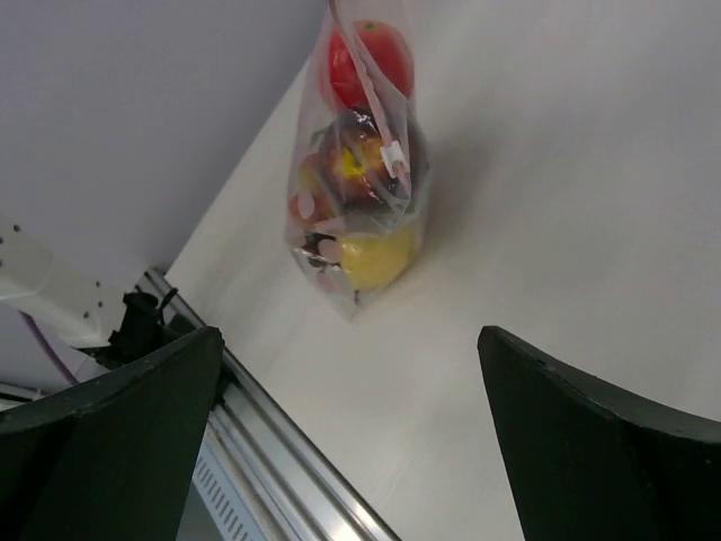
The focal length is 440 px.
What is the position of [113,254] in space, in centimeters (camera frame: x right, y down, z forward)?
(-44.5, -3.6, 78.9)

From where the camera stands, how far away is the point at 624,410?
3.16 inches

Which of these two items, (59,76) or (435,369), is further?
(59,76)

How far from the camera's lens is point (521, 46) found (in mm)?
490

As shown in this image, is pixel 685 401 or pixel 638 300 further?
pixel 638 300

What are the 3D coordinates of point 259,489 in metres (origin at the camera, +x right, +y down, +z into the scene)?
(-0.101, 0.217, 0.442)

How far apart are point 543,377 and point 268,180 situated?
2.143 ft

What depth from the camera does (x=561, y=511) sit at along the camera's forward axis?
91 millimetres

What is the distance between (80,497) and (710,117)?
0.44 m

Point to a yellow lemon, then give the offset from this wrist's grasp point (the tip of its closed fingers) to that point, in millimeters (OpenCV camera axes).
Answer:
[377, 254], offset (19, -38, 234)

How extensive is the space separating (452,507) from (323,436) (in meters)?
0.14

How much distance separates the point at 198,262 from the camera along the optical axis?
0.73 meters

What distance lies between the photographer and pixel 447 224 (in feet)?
1.45

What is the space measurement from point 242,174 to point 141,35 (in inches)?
10.48

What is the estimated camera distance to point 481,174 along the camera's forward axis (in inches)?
17.53

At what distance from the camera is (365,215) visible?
0.34 metres

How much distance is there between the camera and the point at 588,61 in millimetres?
425

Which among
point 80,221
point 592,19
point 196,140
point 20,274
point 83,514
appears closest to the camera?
point 83,514
